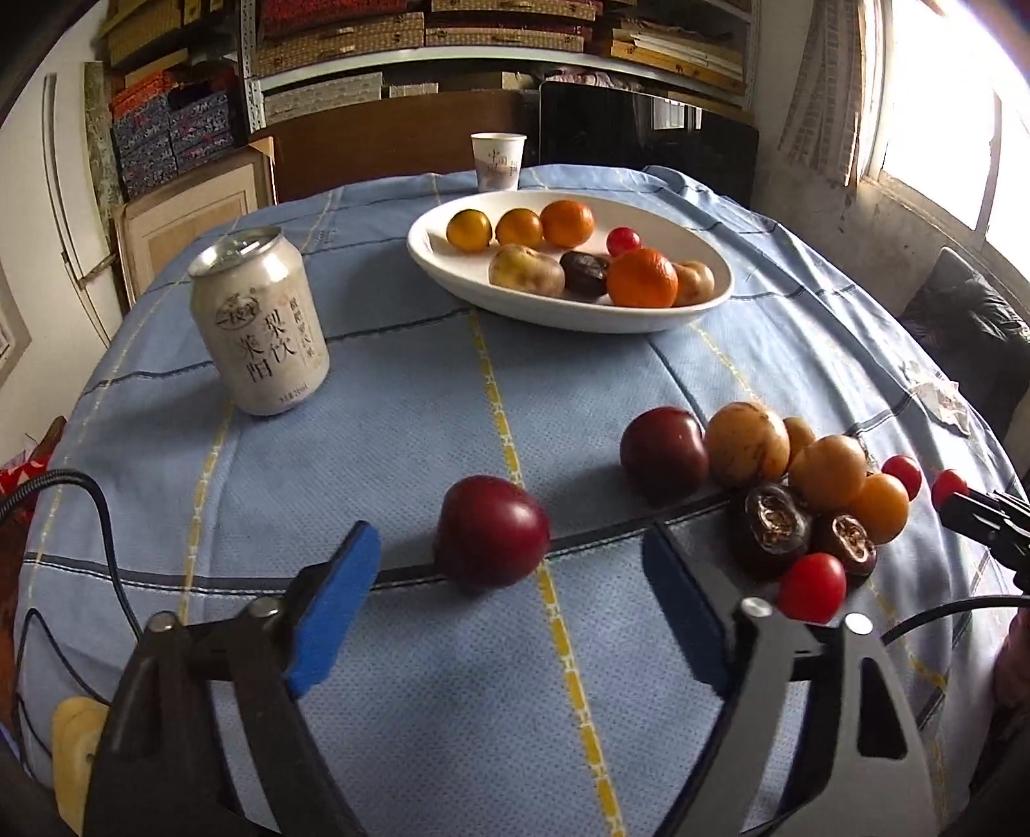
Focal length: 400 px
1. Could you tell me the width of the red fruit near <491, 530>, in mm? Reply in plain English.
38 millimeters, roughly.
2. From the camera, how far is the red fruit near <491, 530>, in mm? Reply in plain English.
Approximately 120 millimeters.
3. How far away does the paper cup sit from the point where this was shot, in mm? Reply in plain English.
Estimated at 419 millimeters.
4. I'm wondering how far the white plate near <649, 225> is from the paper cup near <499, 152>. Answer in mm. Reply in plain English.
Roughly 225 millimeters in a straight line.
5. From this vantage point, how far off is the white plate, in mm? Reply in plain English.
The camera is 344 millimeters from the white plate.
